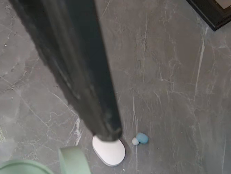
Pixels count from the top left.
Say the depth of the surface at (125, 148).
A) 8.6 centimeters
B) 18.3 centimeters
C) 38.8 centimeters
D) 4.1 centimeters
C)
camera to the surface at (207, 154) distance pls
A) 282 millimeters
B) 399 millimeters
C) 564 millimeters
B)
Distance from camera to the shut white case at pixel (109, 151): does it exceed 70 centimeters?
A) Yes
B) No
B)
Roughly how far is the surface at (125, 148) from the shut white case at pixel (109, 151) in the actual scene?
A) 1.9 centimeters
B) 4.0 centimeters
B)
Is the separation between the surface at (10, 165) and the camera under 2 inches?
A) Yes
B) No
B)
